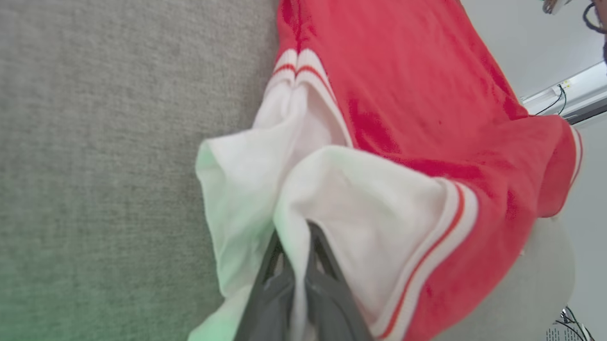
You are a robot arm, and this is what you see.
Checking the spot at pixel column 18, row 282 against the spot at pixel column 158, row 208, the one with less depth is the spot at pixel column 18, row 282.
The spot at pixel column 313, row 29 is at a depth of 5.5 inches.
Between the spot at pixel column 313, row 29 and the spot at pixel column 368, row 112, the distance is 1.7 inches.
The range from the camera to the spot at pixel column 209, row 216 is 3.7 inches.
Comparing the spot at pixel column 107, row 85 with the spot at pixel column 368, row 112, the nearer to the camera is the spot at pixel column 107, row 85.
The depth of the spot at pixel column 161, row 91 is 3.9 inches.
